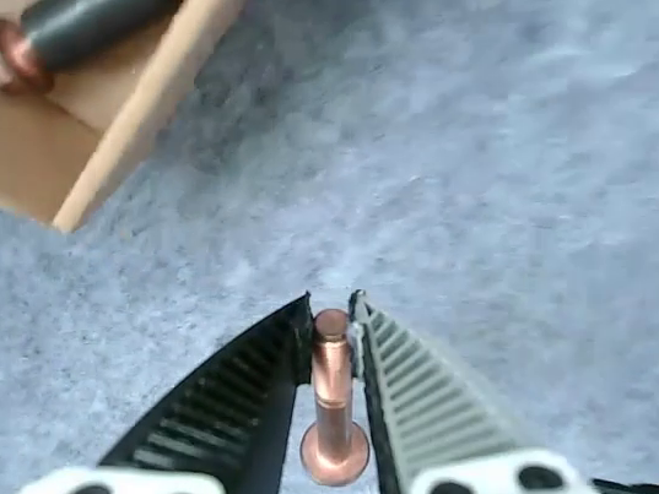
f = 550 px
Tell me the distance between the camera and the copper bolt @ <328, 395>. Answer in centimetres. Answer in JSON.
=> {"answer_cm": 12.3}
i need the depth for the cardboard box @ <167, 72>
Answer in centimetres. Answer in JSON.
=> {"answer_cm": 10.8}
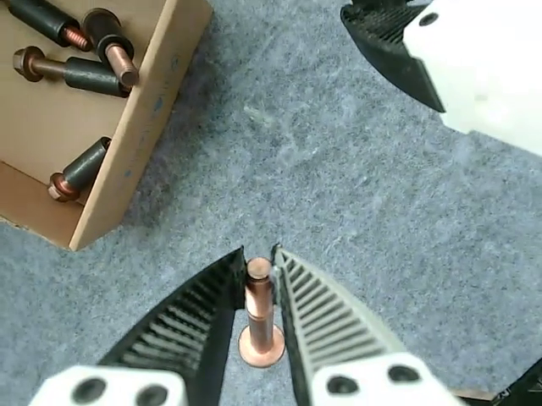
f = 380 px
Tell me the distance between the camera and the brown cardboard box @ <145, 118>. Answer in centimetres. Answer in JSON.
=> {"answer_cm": 20.5}
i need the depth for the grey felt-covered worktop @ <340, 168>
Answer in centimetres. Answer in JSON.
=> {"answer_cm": 23.2}
